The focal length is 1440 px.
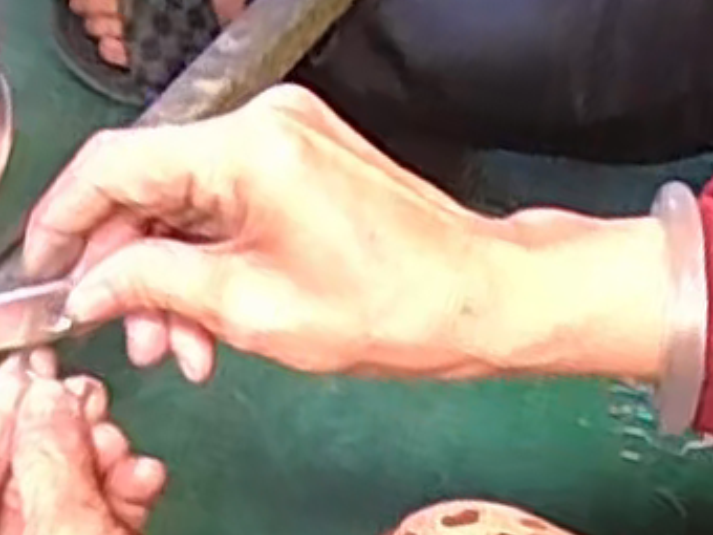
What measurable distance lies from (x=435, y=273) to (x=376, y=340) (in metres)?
0.022

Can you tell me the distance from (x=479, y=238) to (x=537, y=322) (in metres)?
0.026

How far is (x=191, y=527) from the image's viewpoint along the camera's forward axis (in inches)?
27.98

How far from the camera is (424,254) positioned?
0.351 metres

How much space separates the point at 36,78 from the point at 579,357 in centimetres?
70.2

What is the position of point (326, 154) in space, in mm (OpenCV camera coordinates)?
(-7, -27, 347)

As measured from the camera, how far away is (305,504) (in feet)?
2.366

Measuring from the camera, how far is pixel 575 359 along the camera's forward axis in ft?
1.175

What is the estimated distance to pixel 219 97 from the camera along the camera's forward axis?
72.1 centimetres

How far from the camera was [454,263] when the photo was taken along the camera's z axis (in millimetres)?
353

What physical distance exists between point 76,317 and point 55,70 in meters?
0.645

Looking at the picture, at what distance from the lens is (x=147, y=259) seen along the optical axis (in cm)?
37.2

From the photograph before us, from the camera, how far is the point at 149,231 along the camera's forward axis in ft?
1.247

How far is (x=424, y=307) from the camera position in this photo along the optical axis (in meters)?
0.352

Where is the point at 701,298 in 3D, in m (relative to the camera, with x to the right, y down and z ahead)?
(0.084, 0.008, 0.351)

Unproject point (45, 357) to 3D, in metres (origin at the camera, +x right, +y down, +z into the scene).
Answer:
(-0.084, 0.024, 0.390)
